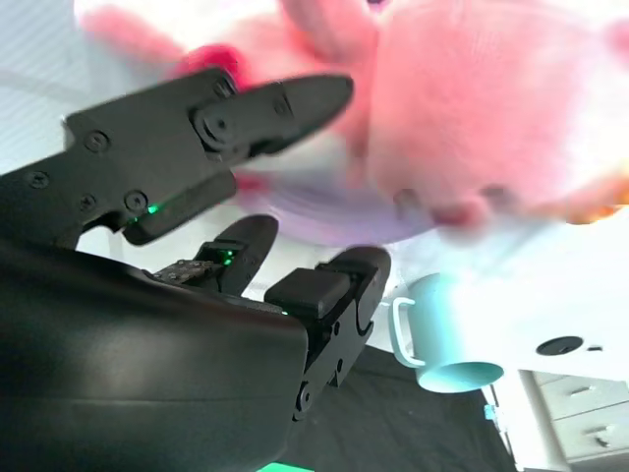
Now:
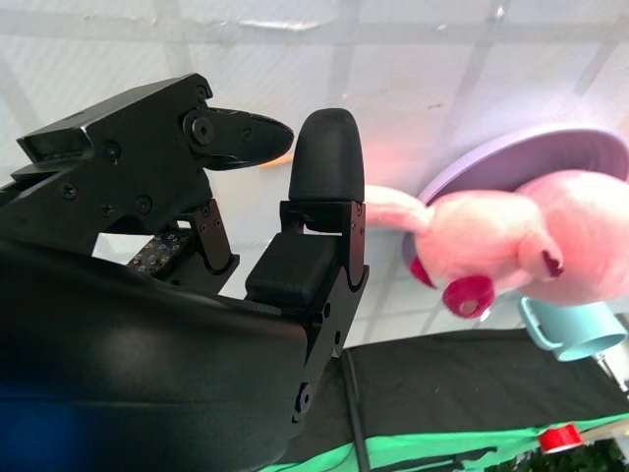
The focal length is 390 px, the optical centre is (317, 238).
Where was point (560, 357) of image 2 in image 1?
[421, 382]
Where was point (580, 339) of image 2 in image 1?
[443, 360]
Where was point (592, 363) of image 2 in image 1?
[491, 430]
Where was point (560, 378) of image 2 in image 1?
[455, 439]
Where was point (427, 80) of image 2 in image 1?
out of view
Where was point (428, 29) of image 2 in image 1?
out of view
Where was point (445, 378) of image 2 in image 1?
[328, 405]
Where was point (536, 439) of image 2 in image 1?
out of view
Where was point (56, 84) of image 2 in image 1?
out of view
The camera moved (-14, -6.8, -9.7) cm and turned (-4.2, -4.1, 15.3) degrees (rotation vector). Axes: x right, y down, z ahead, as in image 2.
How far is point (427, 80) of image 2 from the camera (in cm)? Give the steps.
Match in image 1: out of view, so can't triangulate
Estimated depth ≈ 24.9 cm
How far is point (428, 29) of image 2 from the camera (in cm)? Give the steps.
Match in image 1: out of view, so can't triangulate
Estimated depth ≈ 22.2 cm
